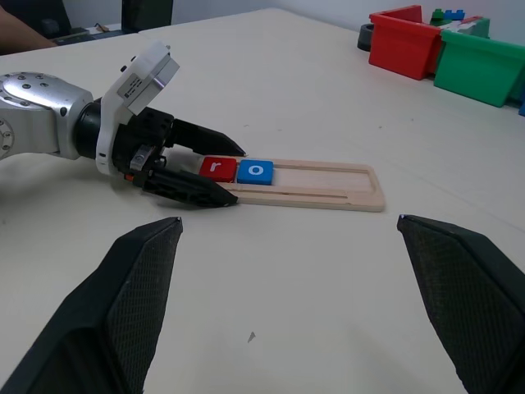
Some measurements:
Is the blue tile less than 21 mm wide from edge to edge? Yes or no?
no
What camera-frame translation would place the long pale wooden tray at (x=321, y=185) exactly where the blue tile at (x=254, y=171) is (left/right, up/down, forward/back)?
left by 68 mm, then up by 13 mm, then back by 4 mm
